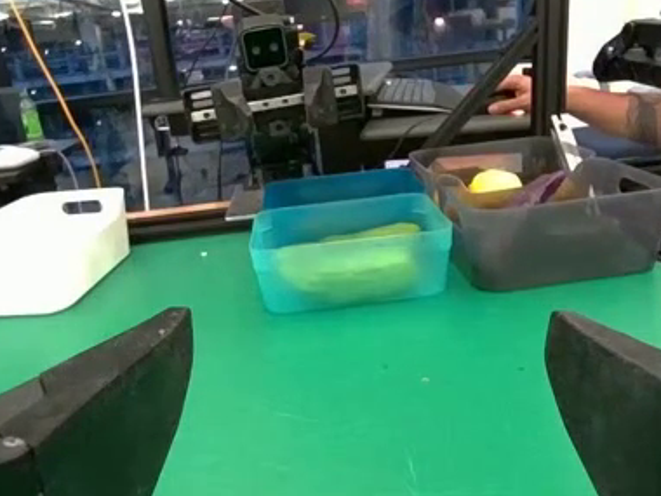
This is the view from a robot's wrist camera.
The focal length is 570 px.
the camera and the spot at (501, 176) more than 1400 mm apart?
Nope
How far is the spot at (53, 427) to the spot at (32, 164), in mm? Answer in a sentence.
The real-world distance between the spot at (53, 427) and the spot at (32, 164) is approximately 2633 mm.
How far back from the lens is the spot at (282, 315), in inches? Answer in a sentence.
The camera sees the spot at (282, 315) at a depth of 21.5 in.
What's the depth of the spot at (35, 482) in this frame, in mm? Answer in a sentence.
Looking through the camera, the spot at (35, 482) is about 63 mm away.
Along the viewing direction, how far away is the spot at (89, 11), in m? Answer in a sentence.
Relative to the camera, the spot at (89, 11) sits at a depth of 3.291 m.
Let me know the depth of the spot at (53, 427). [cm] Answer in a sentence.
Looking through the camera, the spot at (53, 427) is about 6.5 cm away.
